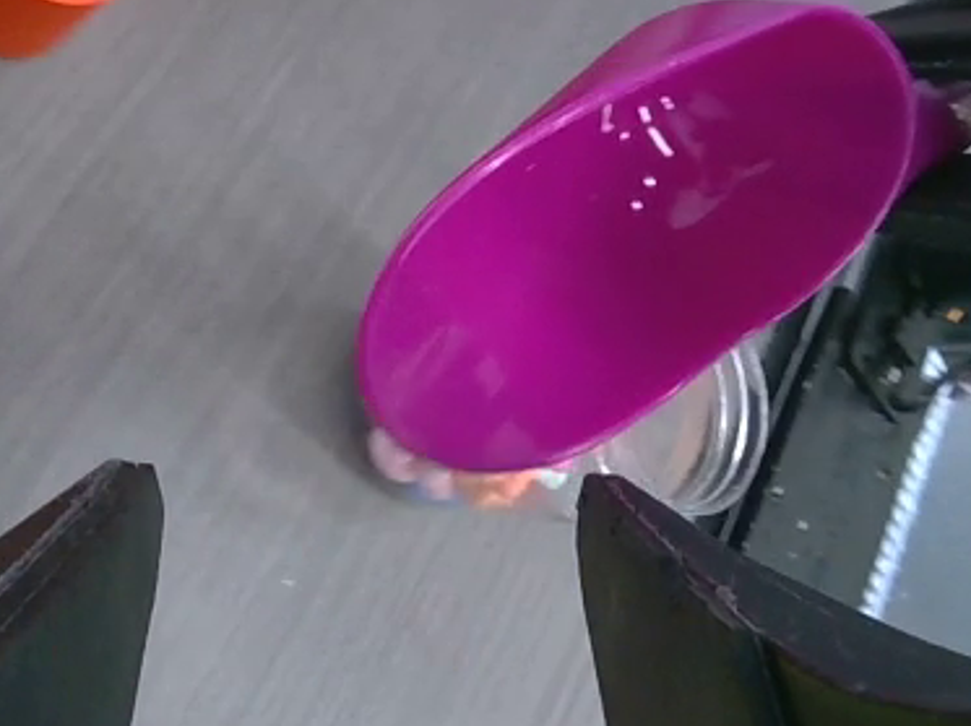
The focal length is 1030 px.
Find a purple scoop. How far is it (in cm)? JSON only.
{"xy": [711, 170], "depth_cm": 18.9}
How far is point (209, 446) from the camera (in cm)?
34.0
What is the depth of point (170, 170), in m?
0.336
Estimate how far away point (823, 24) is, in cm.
16.7
